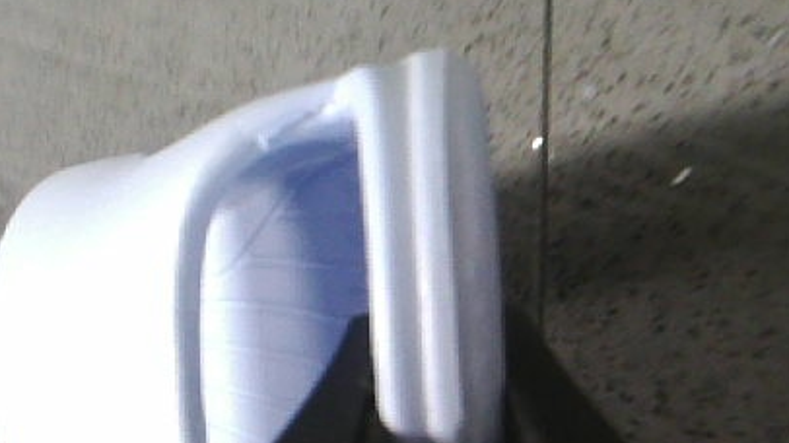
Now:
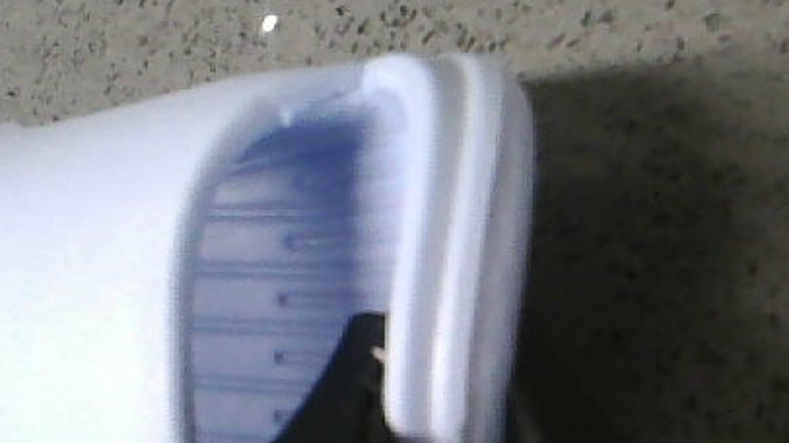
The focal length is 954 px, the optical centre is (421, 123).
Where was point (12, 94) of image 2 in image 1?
hidden
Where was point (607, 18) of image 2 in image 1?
hidden
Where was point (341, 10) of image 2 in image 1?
hidden
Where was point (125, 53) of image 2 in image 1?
hidden
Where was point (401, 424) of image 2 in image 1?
moved
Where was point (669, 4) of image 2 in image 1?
hidden
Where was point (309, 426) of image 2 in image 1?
on the gripper
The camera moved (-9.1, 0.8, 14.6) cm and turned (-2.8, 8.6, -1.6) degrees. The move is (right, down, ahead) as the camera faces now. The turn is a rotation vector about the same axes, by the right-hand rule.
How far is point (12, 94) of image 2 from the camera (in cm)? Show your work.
Match in image 1: hidden, so can't triangulate
Depth by eye: about 28.9 cm
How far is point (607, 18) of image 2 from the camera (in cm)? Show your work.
Match in image 1: hidden, so can't triangulate
Depth by eye: about 16.8 cm
